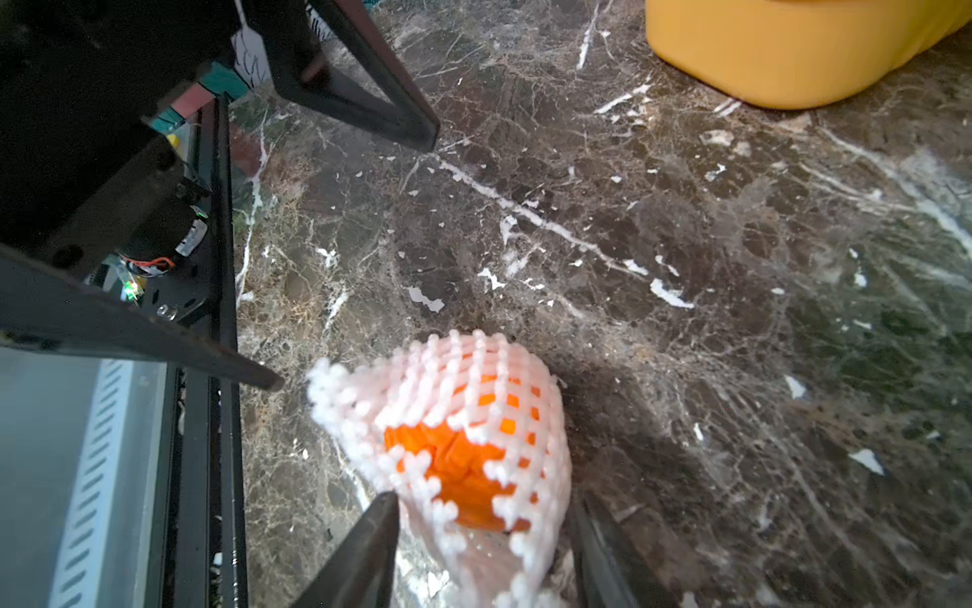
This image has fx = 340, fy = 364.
In order to align with the yellow tub located at x=787, y=53, should the arm translate left or right?
=> Right.
Is the yellow tub located at x=787, y=53 beyond where the jaws end up after a 60 millimetres advance along their pointing direction? Return a boolean.
=> True
